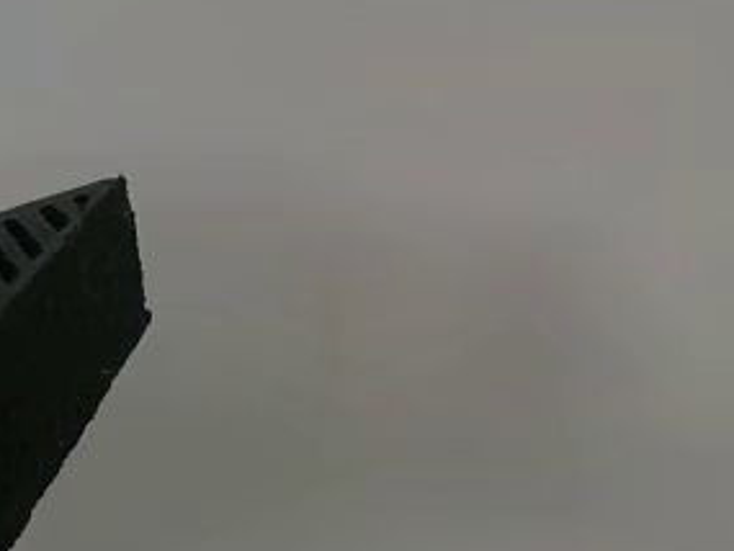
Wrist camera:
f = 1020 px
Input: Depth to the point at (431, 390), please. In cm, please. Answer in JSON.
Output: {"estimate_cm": 29.6}
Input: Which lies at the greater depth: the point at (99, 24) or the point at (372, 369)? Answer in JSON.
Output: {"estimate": "point at (99, 24)"}
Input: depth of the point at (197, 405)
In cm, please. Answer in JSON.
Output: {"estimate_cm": 30.4}
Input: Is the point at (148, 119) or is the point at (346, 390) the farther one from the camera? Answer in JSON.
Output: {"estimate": "point at (148, 119)"}
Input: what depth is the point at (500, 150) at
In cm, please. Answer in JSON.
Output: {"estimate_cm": 34.2}
